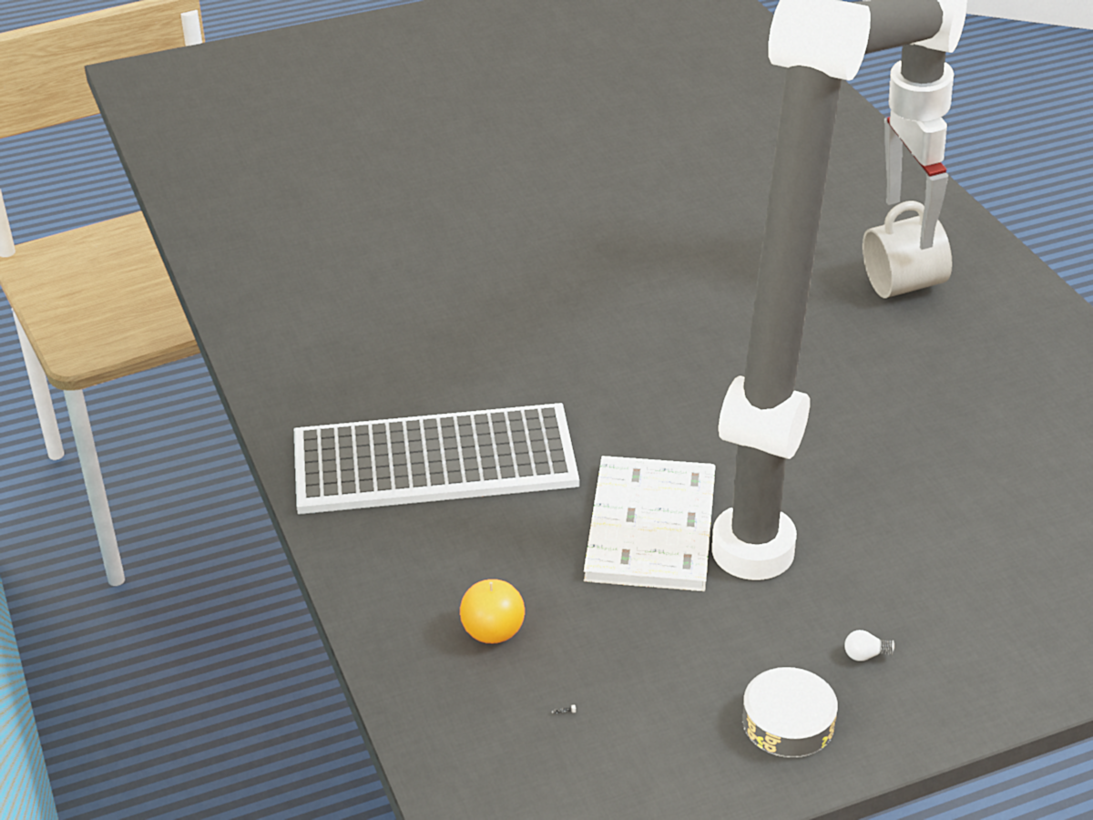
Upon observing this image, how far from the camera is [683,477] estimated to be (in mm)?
1924

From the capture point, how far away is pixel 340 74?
2.649 metres

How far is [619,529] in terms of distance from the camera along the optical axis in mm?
1863

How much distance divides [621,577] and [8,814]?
667 millimetres

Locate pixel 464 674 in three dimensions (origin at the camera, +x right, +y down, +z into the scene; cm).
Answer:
(-7.9, 25.5, 172.9)

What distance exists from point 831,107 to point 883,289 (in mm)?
672

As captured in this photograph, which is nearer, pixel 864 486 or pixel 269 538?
pixel 864 486

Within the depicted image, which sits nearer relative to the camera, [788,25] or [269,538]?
[788,25]

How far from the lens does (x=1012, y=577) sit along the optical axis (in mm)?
1822

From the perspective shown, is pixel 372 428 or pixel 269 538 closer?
pixel 372 428

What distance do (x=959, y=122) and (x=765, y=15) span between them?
1.648 meters

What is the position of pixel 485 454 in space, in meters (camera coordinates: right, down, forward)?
(-0.066, 0.048, 1.954)

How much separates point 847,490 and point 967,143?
2.486 m

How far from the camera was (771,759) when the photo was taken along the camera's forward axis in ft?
5.394

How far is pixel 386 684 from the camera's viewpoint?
5.645 feet

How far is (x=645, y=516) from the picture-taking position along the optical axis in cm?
187.8

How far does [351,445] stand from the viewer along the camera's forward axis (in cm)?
196.8
